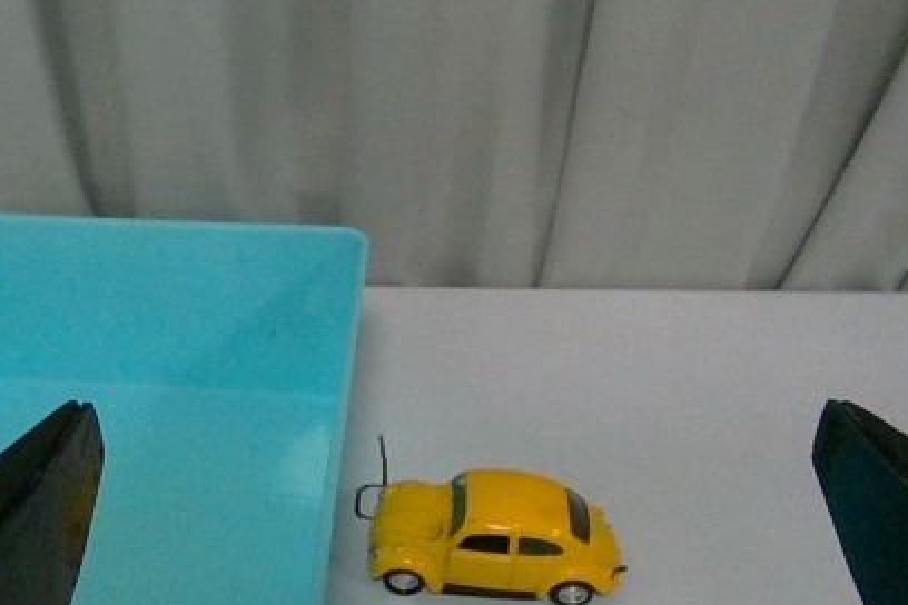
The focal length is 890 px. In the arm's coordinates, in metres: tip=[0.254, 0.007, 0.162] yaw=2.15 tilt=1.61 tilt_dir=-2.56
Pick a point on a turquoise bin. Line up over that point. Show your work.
Turquoise bin: pixel (203, 336)
Where the gripper would land: below the image
Gap right in the image ≈ -0.088 m
Gap up in the image ≈ 0.305 m
Image right, in the arm's axes = (cos(yaw), sin(yaw)) = (cos(2.15), sin(2.15)) = (-0.547, 0.837)
Image up, in the arm's axes = (-sin(yaw), cos(yaw)) = (-0.837, -0.547)
Move = gap right * image right + gap up * image up = -0.088 * (-0.547, 0.837) + 0.305 * (-0.837, -0.547) = (-0.207, -0.240) m
Goal = tip + move = (0.254, 0.007) + (-0.207, -0.240) = (0.047, -0.233) m
Distance to move = sqrt((-0.207)^2 + (-0.240)^2) = 0.317 m
Lined up before the move (within 0.02 m)? 0.317 >= 0.02, so no
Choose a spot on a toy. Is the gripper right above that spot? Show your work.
Toy: pixel (501, 532)
Where the gripper would land: below the image
Gap right in the image ≈ 0.052 m
Gap up in the image ≈ 0.178 m
Image right, in the arm's axes = (cos(yaw), sin(yaw)) = (cos(2.15), sin(2.15)) = (-0.547, 0.837)
Image up, in the arm's axes = (-sin(yaw), cos(yaw)) = (-0.837, -0.547)
Move = gap right * image right + gap up * image up = 0.052 * (-0.547, 0.837) + 0.178 * (-0.837, -0.547) = (-0.177, -0.054) m
Goal = tip + move = (0.254, 0.007) + (-0.177, -0.054) = (0.077, -0.047) m
Distance to move = sqrt((-0.177)^2 + (-0.054)^2) = 0.185 m
Lined up (within 0.02 m)? 0.185 >= 0.02, so no
